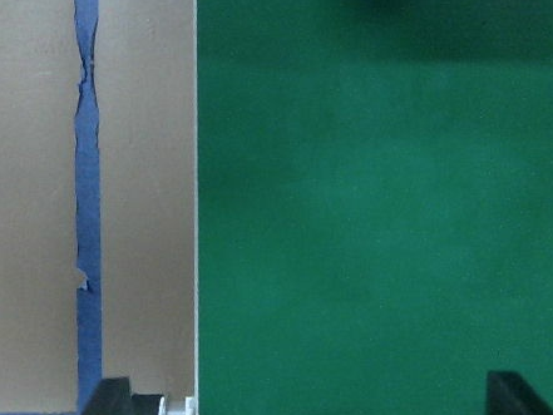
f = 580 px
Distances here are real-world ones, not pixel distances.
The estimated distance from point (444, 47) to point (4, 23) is 17.2 centimeters.
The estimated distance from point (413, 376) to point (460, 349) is 1.6 centimeters.
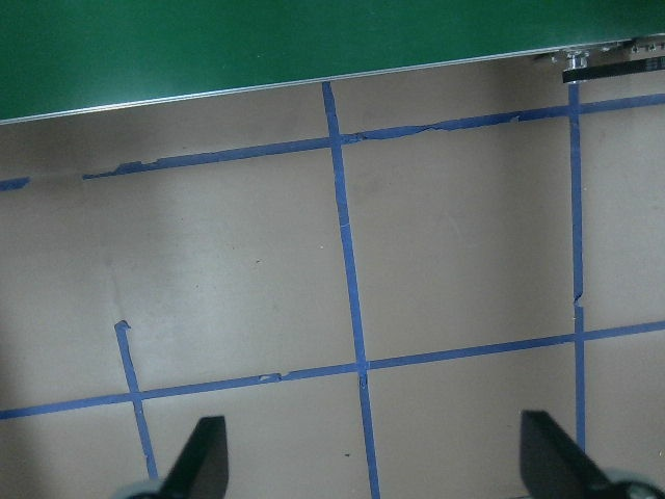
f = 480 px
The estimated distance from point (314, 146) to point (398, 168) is 8.7 centimeters.
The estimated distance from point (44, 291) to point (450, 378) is 44.0 centimeters.
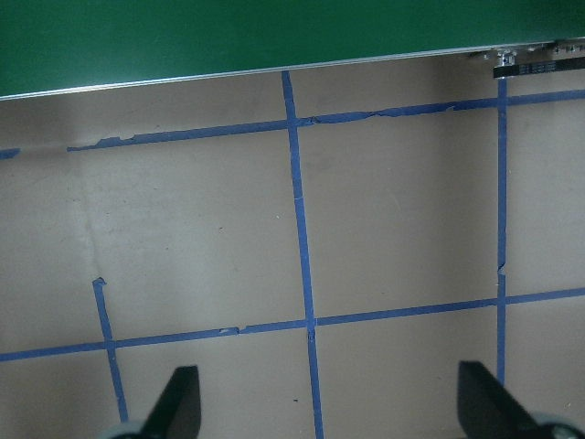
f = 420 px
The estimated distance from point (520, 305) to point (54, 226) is 57.0 centimeters.
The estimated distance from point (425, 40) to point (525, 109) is 17.1 centimeters.
